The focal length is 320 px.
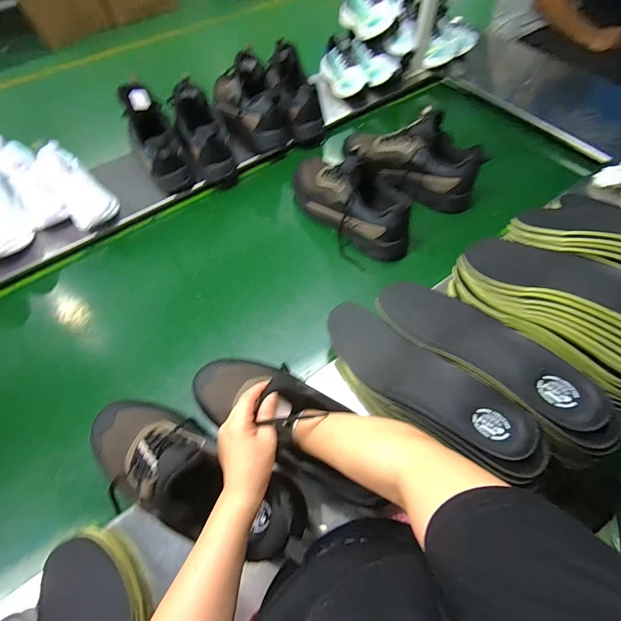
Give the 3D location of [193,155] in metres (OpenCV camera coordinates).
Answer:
(-0.274, -0.363, 0.737)

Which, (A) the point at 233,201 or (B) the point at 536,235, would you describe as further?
(A) the point at 233,201

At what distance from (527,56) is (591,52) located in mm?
247

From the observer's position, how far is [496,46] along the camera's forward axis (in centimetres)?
145.9

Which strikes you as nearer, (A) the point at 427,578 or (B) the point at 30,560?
(A) the point at 427,578

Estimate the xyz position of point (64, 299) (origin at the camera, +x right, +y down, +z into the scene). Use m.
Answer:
(-0.516, -0.024, 0.662)

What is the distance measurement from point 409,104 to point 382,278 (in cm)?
81.5

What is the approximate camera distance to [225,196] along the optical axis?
81.4 cm

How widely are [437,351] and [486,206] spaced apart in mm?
966

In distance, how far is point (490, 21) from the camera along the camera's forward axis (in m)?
1.475

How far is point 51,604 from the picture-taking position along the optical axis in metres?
0.390

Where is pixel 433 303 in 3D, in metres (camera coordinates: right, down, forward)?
(0.215, -0.013, 0.554)

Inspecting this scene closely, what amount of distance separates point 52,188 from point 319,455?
83.3 cm

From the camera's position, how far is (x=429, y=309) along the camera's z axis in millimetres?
538

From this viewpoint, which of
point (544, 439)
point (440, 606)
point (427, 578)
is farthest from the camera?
point (544, 439)

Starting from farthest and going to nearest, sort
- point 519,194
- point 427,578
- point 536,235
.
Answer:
point 519,194 → point 536,235 → point 427,578

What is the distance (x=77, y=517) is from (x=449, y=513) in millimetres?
646

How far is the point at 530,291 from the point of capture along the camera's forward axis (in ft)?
1.356

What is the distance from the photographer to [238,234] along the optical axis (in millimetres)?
737

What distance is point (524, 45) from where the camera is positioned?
1.378 m

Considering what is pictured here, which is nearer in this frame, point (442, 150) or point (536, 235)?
point (536, 235)

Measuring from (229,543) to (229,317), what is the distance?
1.363 feet

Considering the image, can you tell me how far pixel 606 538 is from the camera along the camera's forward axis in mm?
971
